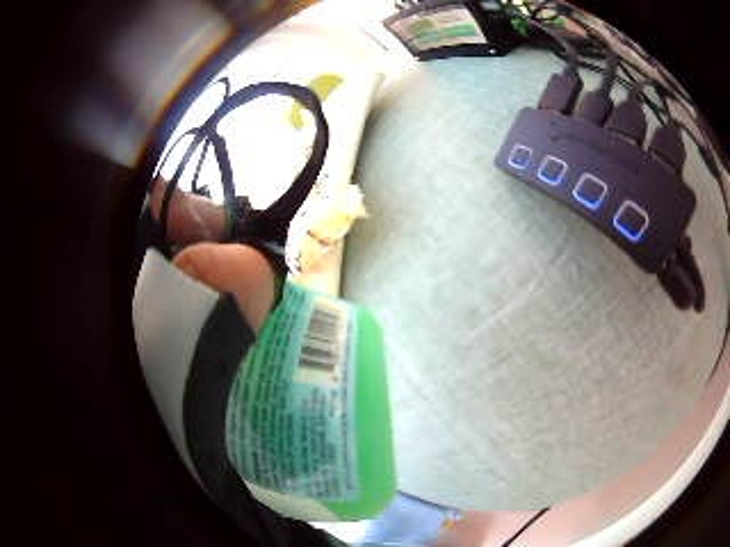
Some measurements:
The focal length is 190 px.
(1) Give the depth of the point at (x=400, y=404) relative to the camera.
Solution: ~14 centimeters
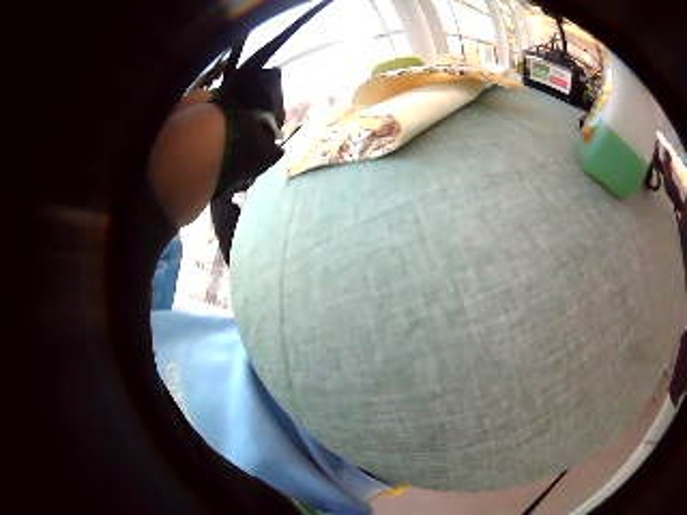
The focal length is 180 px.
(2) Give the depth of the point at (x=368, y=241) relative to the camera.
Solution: ~10 centimeters
